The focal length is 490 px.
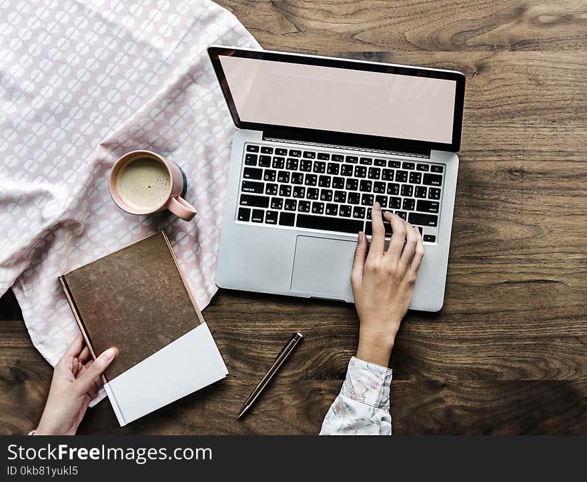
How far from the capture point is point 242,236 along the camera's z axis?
759 millimetres

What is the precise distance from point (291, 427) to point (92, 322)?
35 centimetres

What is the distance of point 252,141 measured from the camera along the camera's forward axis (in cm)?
76

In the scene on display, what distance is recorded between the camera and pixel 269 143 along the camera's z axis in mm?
757

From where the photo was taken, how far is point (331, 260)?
76cm

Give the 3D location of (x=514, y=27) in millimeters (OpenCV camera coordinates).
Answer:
(358, -346, 796)

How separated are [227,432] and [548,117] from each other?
0.72m

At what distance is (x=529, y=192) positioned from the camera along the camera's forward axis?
0.78 m

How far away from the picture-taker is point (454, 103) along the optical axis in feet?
2.13

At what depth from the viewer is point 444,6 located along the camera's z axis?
80cm

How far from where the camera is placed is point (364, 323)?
2.47 feet

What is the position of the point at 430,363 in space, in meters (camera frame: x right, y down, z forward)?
(0.22, 0.19, 0.78)

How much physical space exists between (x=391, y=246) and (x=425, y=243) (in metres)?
0.06

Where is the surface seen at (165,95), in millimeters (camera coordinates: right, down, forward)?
(-207, -234, 793)

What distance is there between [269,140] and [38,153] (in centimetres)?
38

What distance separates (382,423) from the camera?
74cm

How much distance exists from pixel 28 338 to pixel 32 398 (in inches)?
3.8

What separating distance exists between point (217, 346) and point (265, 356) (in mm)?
78
